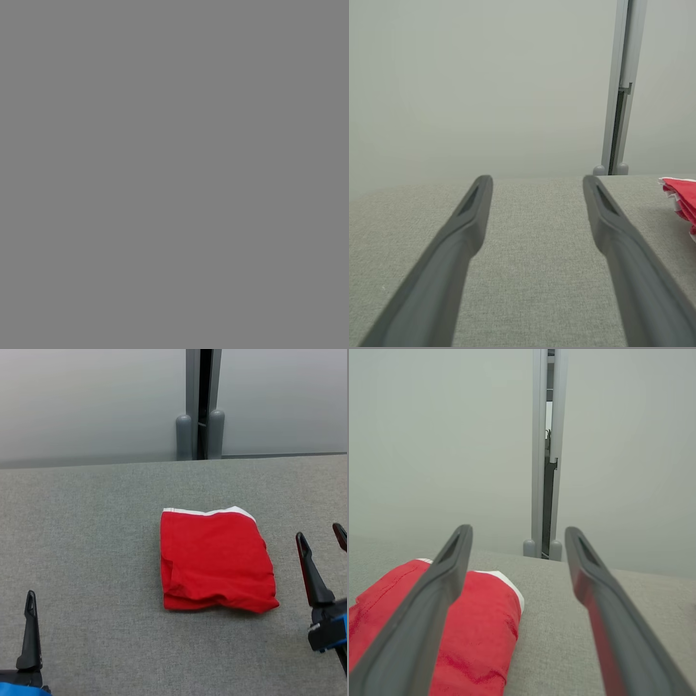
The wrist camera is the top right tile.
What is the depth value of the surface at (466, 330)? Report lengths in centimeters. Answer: 21.1 cm.
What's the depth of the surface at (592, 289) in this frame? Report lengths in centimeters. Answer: 23.3 cm.
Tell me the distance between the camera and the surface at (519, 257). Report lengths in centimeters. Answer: 27.8 cm.
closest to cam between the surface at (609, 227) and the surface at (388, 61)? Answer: The surface at (609, 227).
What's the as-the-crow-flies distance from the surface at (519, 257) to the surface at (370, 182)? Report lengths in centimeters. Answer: 77.7 cm.
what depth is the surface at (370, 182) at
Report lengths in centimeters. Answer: 85.6 cm.
